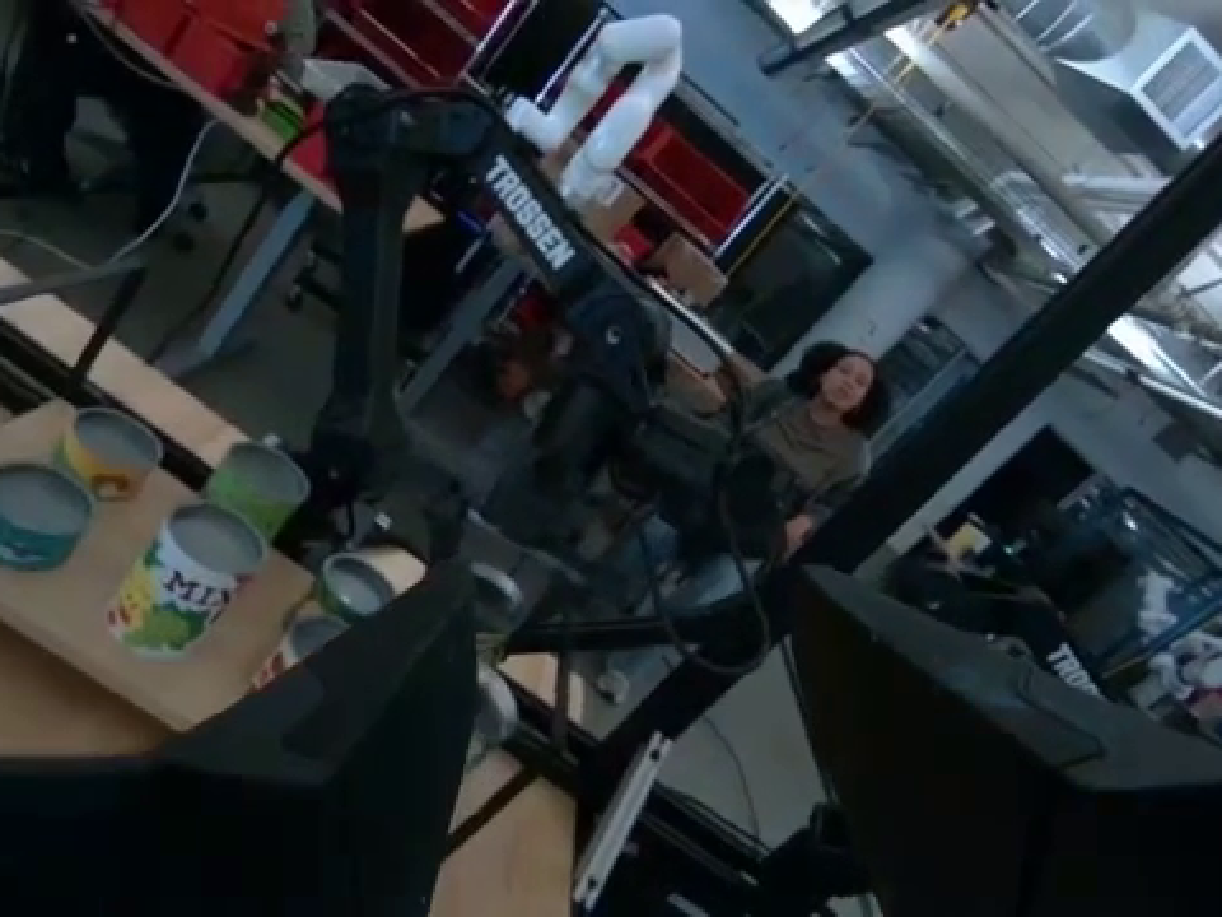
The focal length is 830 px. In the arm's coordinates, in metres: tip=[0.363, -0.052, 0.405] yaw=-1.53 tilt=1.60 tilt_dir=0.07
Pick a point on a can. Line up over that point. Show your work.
Can: at (197, 564)
Going straight down, the gripper lands: below the picture
Offset right in the picture ~ -0.080 m
Offset up in the picture ~ 0.339 m
Picture right, in the arm's axes = (cos(yaw), sin(yaw)) = (cos(-1.53), sin(-1.53)) = (0.041, -0.999)
Picture up, in the arm's axes = (-sin(yaw), cos(yaw)) = (0.999, 0.041)
Move = offset right * picture right + offset up * picture up = -0.080 * (0.041, -0.999) + 0.339 * (0.999, 0.041) = (0.335, 0.094) m
New position = tip + move = (0.363, -0.052) + (0.335, 0.094) = (0.698, 0.042) m
Length of the move = sqrt(0.335**2 + 0.094**2) = 0.348 m
Lined up to begin with (within 0.02 m)? 0.348 >= 0.02, so no
